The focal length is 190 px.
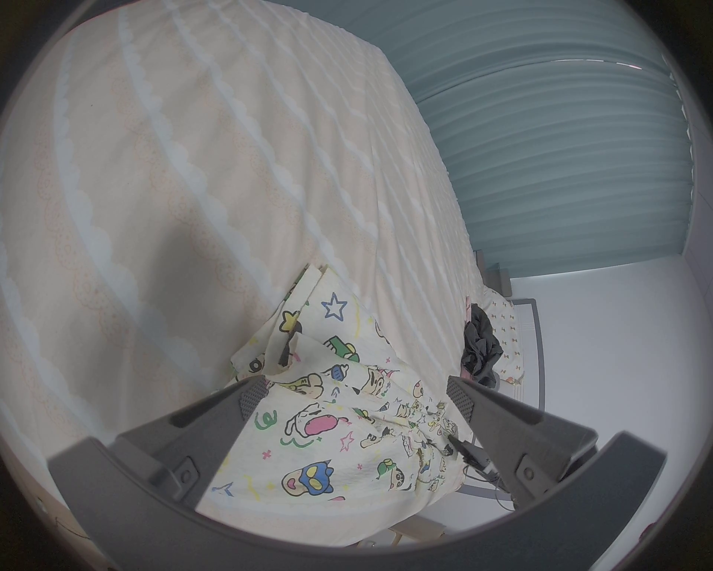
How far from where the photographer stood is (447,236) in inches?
25.04

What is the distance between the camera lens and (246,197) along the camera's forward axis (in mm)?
134

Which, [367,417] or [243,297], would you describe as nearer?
[243,297]

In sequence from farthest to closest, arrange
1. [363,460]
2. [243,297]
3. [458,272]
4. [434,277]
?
[458,272]
[434,277]
[363,460]
[243,297]

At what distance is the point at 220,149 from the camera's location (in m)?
0.116

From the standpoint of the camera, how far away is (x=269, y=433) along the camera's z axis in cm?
11.1

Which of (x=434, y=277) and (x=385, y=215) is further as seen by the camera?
(x=434, y=277)

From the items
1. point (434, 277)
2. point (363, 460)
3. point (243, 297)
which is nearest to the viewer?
point (243, 297)

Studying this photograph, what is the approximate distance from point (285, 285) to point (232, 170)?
106 millimetres

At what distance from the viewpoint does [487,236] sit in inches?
55.26

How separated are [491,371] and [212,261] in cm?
94.7

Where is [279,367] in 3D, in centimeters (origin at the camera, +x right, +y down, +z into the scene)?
(-5.4, 5.8, 12.5)

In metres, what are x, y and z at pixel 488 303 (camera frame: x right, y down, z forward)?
(0.949, 0.126, 1.210)

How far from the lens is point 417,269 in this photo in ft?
1.227

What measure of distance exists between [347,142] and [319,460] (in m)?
0.386

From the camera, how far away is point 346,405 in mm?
162

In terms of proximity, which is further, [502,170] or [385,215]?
[502,170]

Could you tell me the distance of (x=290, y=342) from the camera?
0.445 ft

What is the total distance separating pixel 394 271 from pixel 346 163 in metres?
0.173

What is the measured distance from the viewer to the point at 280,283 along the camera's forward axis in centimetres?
15.2

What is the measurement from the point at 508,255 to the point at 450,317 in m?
1.451

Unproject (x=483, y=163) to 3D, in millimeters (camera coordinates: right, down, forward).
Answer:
(863, -824, 1019)

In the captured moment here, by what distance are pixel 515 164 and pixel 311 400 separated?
161.5 cm
